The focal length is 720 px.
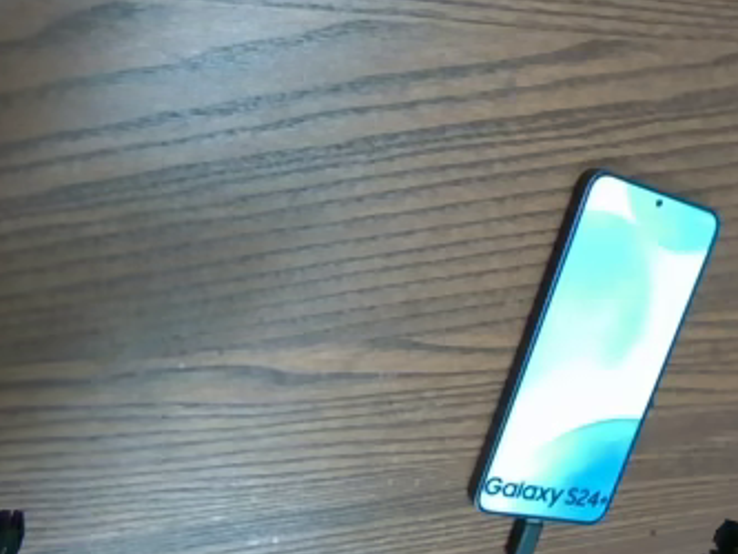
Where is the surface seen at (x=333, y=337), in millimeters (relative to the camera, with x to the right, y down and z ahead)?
(-14, 24, 281)

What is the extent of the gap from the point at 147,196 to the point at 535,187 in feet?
0.497

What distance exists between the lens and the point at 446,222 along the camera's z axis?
0.286 m

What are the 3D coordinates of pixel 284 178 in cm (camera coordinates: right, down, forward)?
(-3.0, -3.5, 26.0)

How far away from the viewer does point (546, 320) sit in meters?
0.304

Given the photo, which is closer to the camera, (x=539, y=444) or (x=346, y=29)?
(x=346, y=29)

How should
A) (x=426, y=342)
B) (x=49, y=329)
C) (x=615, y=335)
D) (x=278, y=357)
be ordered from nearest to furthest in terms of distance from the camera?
(x=49, y=329) < (x=278, y=357) < (x=426, y=342) < (x=615, y=335)

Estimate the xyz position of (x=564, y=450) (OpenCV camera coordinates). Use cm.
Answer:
(8.9, 7.9, 32.3)

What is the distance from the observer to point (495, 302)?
0.303 metres

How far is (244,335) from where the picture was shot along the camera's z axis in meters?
0.269

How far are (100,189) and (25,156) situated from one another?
0.080ft

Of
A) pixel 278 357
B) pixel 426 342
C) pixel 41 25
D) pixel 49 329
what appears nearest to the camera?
pixel 41 25

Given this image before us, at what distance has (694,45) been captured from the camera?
0.305 meters

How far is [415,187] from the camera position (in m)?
0.278

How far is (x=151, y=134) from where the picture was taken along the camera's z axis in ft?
0.793

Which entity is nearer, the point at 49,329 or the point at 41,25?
the point at 41,25

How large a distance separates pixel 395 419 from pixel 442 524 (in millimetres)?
60

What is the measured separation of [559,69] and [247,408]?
180 millimetres

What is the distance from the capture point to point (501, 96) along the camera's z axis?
0.921 feet

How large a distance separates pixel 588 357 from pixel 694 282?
2.42 inches

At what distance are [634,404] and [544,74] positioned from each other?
0.155 m

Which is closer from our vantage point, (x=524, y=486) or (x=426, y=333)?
(x=426, y=333)

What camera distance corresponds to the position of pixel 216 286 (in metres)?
0.261
